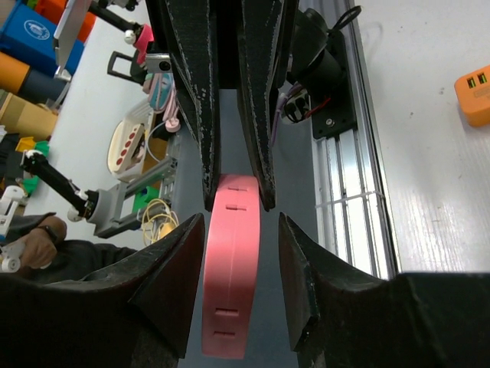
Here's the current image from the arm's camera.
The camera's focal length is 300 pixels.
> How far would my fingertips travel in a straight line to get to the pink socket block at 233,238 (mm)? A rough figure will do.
44 mm
